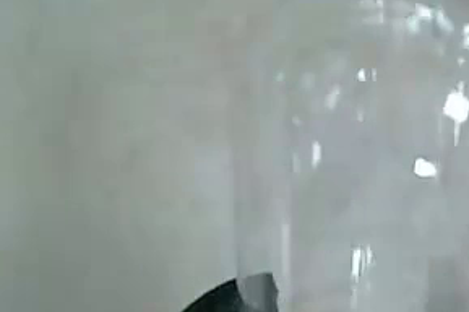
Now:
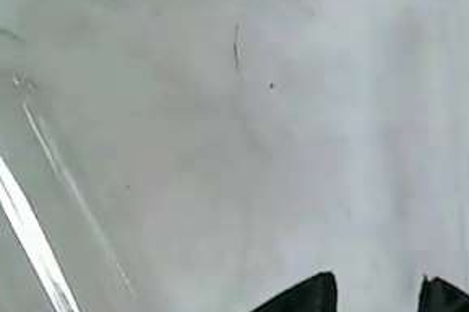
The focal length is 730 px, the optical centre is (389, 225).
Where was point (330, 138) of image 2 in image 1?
out of view
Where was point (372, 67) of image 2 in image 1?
out of view
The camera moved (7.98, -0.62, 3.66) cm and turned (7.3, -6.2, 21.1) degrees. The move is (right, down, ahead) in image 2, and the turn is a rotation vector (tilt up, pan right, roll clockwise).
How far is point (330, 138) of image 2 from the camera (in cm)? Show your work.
Match in image 1: out of view, so can't triangulate
Estimated depth ≈ 18.9 cm
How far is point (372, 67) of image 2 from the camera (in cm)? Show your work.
Match in image 1: out of view, so can't triangulate
Estimated depth ≈ 18.7 cm
